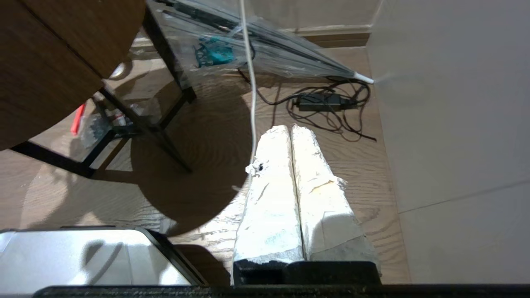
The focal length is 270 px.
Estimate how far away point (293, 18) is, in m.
0.71
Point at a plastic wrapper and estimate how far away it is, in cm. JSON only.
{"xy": [203, 25], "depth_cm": 64.8}
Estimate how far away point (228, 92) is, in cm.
84.1
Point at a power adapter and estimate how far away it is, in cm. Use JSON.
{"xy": [311, 102], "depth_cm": 77.4}
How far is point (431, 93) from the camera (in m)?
0.48
